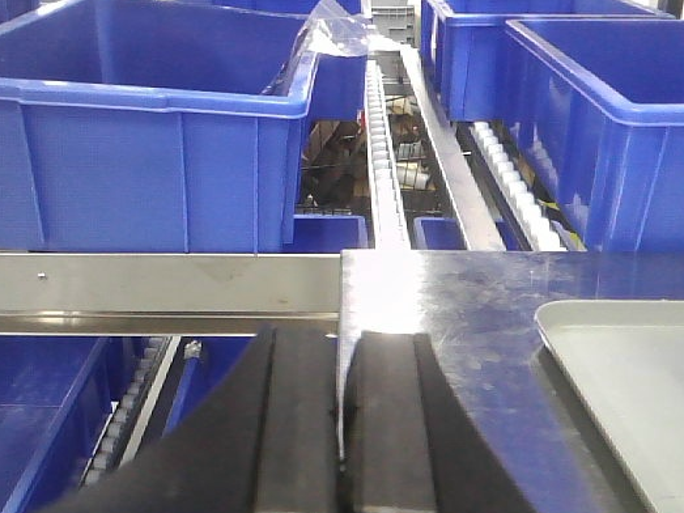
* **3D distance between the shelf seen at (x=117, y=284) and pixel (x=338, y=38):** 35.6 centimeters
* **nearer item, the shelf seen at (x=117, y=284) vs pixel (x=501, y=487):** pixel (x=501, y=487)
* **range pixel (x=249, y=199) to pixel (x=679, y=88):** 64.8 centimeters
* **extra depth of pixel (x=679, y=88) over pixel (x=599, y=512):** 58.0 centimeters
